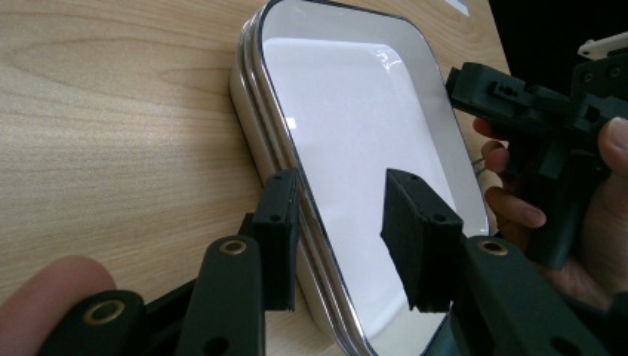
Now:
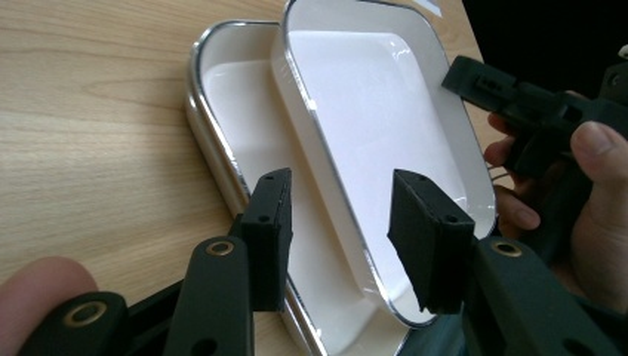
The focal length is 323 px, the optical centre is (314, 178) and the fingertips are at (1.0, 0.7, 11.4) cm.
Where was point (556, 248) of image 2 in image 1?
[571, 243]
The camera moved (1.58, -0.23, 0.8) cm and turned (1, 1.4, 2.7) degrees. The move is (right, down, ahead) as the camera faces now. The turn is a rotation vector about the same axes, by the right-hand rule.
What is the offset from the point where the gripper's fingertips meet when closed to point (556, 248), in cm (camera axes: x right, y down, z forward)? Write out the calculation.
Match in image 1: (571, 243)
Lens distortion: too large to triangulate
Depth ≈ 21.2 cm
Right of the camera ≈ 16.1 cm
Down from the camera ≈ 4.7 cm
Offset = (right, down, depth) - fingertips = (16.1, 4.7, 21.2) - (1.0, 0.7, 11.4) = (15.1, 4.0, 9.8) cm
Would the fingertips close on that exact spot? no
